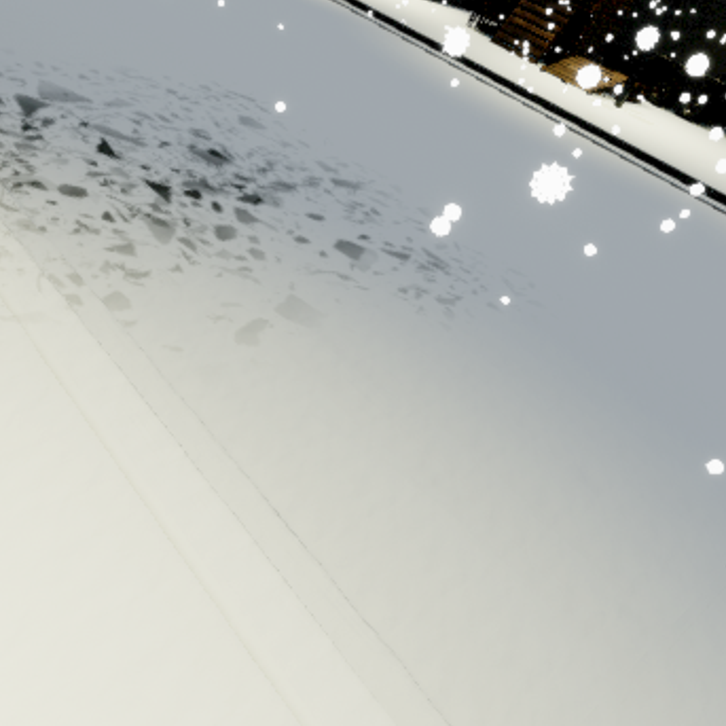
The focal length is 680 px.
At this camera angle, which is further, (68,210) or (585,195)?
(585,195)

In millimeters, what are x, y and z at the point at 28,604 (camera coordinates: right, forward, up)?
(-1373, 2598, -992)

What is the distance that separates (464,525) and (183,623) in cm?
213

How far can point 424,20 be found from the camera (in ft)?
75.9

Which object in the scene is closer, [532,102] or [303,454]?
[303,454]

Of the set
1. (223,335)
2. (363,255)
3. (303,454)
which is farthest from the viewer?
(363,255)

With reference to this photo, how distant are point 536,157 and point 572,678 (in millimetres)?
11714

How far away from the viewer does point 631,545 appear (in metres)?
4.85

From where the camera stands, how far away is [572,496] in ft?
16.6

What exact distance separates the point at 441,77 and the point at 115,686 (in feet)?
56.3

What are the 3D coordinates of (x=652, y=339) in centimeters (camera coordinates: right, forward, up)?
(329, 815, 23)

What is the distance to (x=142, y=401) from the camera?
3.77 metres

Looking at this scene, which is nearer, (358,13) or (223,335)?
(223,335)

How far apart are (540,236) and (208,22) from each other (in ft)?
27.3

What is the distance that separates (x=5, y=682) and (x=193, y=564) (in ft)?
3.03

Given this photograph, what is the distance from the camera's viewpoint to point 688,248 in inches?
475

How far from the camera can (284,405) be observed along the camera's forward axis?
15.4 feet

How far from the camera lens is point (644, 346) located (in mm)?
7919

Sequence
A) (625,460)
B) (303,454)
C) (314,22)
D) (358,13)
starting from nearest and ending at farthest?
1. (303,454)
2. (625,460)
3. (314,22)
4. (358,13)

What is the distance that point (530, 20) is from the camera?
23.7 metres

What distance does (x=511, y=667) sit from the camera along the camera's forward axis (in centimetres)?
360

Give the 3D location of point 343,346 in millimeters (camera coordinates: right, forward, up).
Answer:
(-178, 5617, 121)

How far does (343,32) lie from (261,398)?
15665mm
